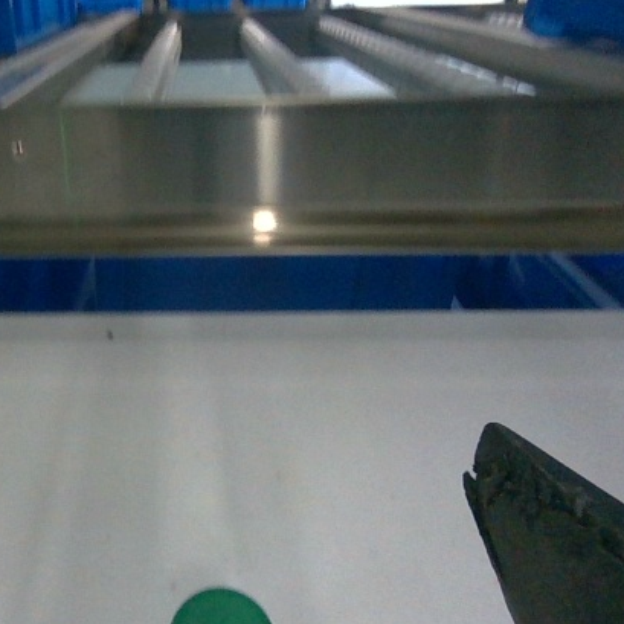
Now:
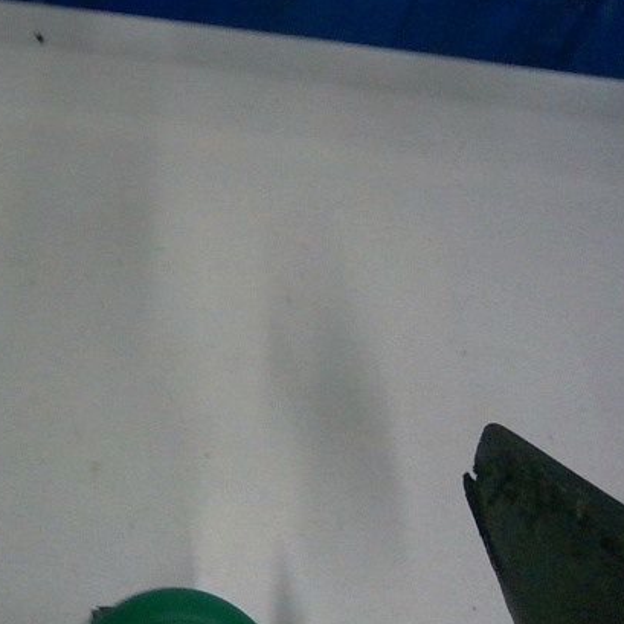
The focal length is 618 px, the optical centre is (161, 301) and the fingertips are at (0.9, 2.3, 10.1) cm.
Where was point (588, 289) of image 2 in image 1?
[457, 414]
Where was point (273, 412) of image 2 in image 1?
[268, 505]
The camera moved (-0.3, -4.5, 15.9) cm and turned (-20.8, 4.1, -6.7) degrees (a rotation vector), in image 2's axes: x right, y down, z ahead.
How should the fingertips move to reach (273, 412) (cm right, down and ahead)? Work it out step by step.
Same point in image 1: (268, 505)
Lens distortion: small
Without the rotation = (268, 505) rotated by (20.8, -4.1, 6.7) degrees = (208, 281)
Parallax in y = 281 - 412 = -131 px
Pixels from centre = 281 - 301 = -20 px
Depth = (focal length * move down - pixels from centre * move ahead) / parallax = (618 * (-4.5) - (-20) * 15.9) / (-131) = (-2781 - (-318)) / (-131) = -2463 / (-131) = 18.8 cm
Right of the camera = (x - centre x) * depth / focal length = (273 - 161) * 18.8 / 618 = 3.4 cm
Down from the camera = (y - centre y) * depth / focal length = (412 - 301) * 18.8 / 618 = 3.4 cm
From the fingertips = (right, down, depth) - fingertips = (3.4, 3.4, 18.8) - (0.9, 2.3, 10.1) = (2.5, 1.1, 8.7) cm
Between the fingers? no
